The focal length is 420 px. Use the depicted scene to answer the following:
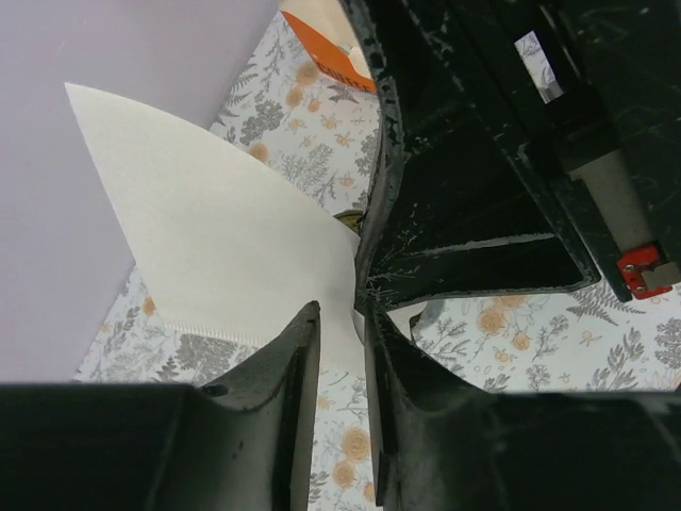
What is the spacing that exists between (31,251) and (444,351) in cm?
56.2

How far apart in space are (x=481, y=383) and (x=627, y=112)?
45.2 centimetres

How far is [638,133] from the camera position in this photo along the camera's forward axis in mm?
65

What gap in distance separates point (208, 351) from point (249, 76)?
440 mm

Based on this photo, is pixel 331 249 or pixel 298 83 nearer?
pixel 331 249

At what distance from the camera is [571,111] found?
75mm

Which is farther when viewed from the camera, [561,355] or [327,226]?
[561,355]

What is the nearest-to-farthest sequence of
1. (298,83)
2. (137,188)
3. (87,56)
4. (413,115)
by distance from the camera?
(413,115) < (137,188) < (87,56) < (298,83)

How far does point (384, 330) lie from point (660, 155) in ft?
0.232

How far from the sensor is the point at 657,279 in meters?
0.090

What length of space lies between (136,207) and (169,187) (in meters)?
0.016

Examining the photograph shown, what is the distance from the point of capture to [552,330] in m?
0.449

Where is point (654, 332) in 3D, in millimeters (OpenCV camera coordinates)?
(309, 76, 414)

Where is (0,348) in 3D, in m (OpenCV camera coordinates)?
(-0.499, 0.132, 0.595)

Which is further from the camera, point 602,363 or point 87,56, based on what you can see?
point 87,56

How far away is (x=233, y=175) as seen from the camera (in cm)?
12.8

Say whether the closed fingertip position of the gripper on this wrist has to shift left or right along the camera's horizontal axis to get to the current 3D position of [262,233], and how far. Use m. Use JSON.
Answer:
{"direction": "left", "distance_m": 0.027}

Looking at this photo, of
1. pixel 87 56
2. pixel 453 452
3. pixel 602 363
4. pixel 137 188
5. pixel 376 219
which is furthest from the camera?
pixel 87 56

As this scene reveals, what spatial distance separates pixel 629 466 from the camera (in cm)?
3.0

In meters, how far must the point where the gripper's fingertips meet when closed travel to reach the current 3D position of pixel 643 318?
0.408

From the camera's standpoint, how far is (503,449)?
30 millimetres

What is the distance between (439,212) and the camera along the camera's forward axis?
0.110 m

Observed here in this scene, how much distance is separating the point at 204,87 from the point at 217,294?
0.587 meters

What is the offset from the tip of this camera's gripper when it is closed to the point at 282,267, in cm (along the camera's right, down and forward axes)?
(-2.1, -1.6, 0.3)

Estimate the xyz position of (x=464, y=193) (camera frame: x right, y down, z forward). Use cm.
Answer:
(2.9, -1.6, 10.4)

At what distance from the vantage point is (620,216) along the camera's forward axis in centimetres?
8.1

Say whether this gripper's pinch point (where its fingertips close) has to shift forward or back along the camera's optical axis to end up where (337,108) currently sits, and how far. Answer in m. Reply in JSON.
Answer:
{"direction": "forward", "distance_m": 0.449}
